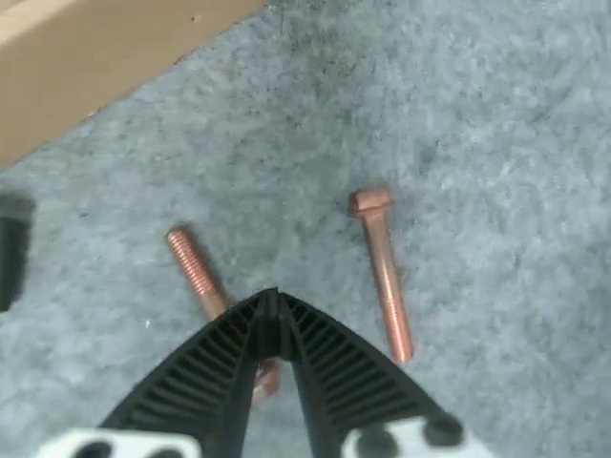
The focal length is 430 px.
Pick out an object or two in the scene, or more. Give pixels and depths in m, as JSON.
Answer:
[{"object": "bolt", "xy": [195, 267], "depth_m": 0.170}]

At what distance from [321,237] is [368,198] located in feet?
0.089

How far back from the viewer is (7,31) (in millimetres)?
105

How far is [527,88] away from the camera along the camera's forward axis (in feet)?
0.651

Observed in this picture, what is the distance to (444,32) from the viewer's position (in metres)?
0.193

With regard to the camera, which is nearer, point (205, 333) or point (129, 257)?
point (205, 333)

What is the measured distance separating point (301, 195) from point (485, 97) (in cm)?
9.5

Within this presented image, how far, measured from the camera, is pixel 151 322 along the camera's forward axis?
176 millimetres

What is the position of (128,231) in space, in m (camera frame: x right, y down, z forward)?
(-0.071, 0.001, 0.174)

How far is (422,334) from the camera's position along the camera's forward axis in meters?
0.193

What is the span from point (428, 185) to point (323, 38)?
0.078 meters

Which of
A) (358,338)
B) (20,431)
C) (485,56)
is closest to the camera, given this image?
(358,338)

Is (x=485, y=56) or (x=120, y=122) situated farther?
(x=485, y=56)

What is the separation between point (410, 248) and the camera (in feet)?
0.628

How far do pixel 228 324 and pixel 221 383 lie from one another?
0.022m

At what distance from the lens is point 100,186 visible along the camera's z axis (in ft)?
0.567

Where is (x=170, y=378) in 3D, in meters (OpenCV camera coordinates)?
(-0.028, 0.031, 0.090)

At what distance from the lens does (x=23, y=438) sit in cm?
16.9
